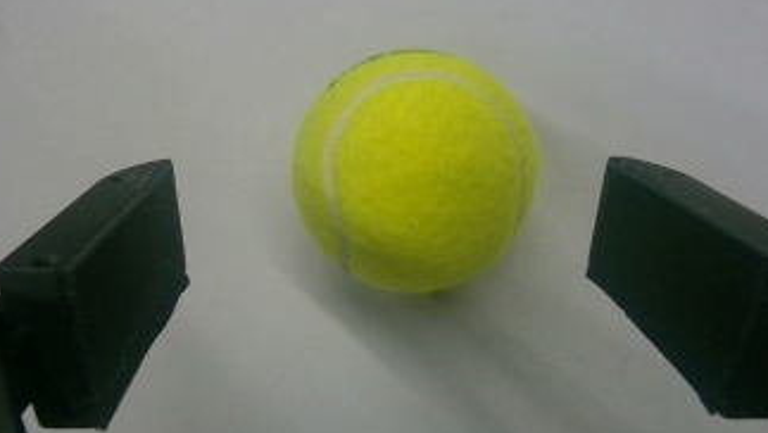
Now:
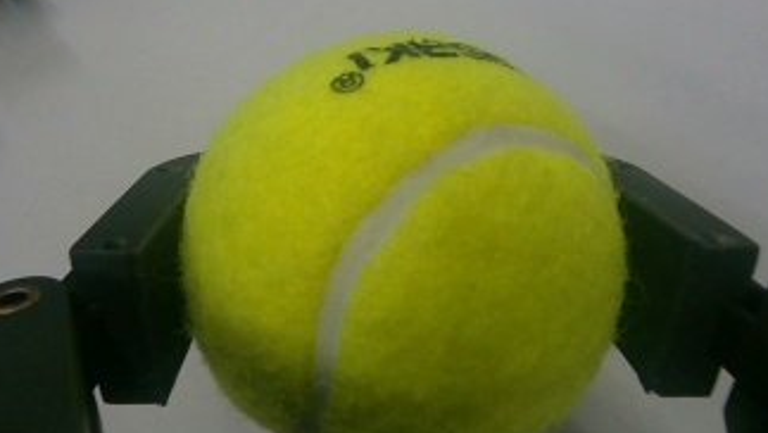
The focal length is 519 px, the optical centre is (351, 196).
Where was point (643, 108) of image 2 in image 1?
[450, 21]
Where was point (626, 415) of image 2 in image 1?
hidden
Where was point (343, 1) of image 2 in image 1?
out of view
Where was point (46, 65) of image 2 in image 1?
out of view
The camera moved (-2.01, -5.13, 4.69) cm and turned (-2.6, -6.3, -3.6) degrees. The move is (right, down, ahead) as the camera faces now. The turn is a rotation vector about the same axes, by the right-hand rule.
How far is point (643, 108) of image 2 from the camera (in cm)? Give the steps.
Same point in image 1: (450, 21)
Lens distortion: small
Without the rotation = (450, 21) rotated by (2.6, 6.3, 3.6) degrees = (525, -2)
Shift in x = 525 - 643 = -118 px
Pixels from centre = 525 - 351 = 174 px
Depth = (focal length * move right - pixels from centre * move ahead) / shift = (519 * (-2.01) - 174 * 4.69) / (-118) = (-1043.19 - 816.06) / (-118) = -1859.25 / (-118) = 15.8 cm
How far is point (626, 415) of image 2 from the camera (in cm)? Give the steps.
Same point in image 1: hidden, so can't triangulate
Depth ~ 12.2 cm
